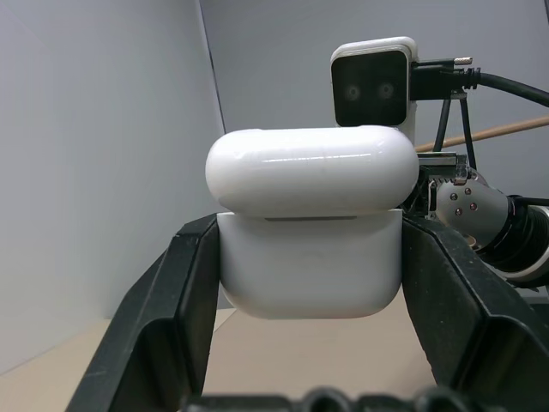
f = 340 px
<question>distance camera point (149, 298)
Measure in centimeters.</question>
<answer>6.3</answer>
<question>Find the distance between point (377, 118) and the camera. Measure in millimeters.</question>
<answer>183</answer>
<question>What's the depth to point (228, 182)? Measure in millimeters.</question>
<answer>76</answer>
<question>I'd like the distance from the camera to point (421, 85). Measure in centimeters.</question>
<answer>18.1</answer>
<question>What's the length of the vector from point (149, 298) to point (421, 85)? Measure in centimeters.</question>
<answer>17.7</answer>
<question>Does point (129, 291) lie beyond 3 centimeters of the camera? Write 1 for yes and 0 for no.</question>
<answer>1</answer>
